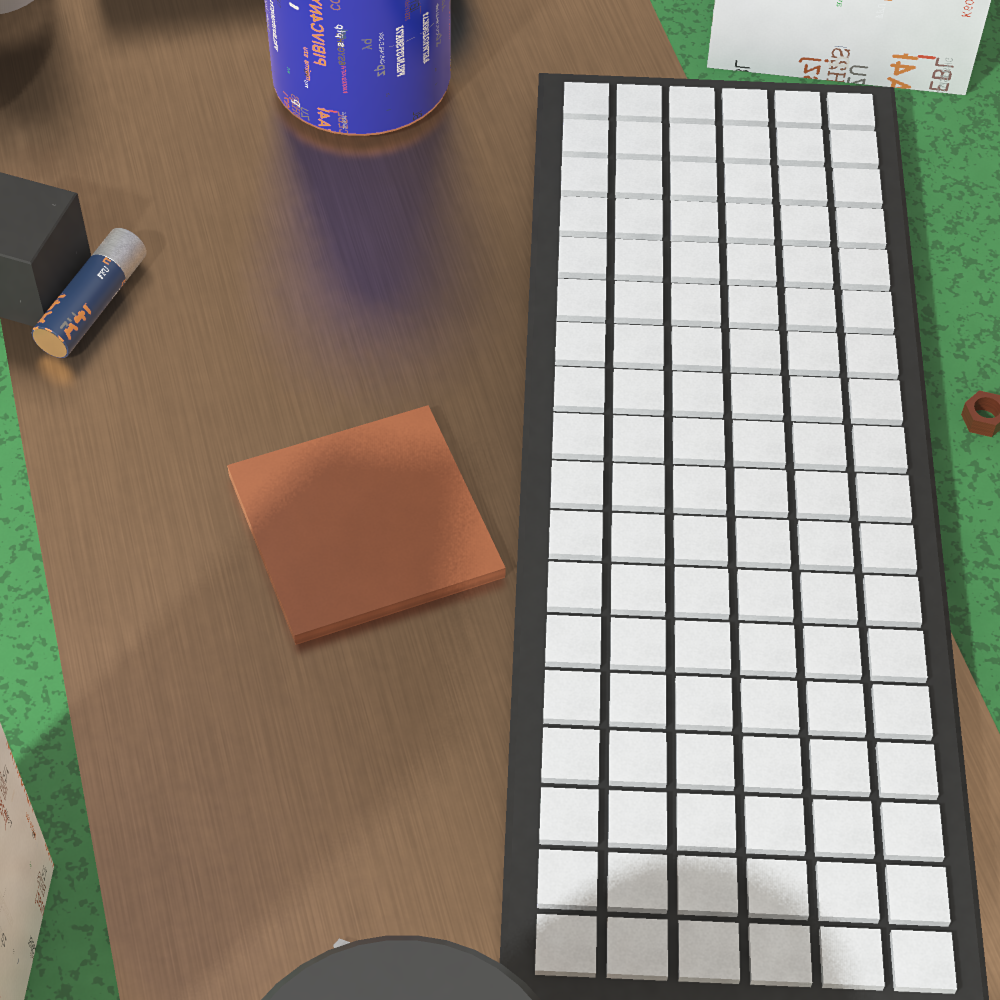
(1) How far do you reckon the battery located at (89, 293) is from the nut located at (979, 421)?
Solution: Approx. 11.7 inches.
(2) Say the depth of the tile located at (364, 524).
Solution: Approx. 24.8 inches.
(3) What's the distance from my viewpoint to the nut located at (979, 421)?
Solution: Approx. 25.8 inches.
(4) depth of the keyboard located at (730, 563)
Solution: Approx. 24.1 inches.
(5) i need the depth for the battery located at (89, 293)
Solution: Approx. 26.5 inches.
(6) Distance of point (481, 819) from camera < 17 inches? True or false?
Solution: False.
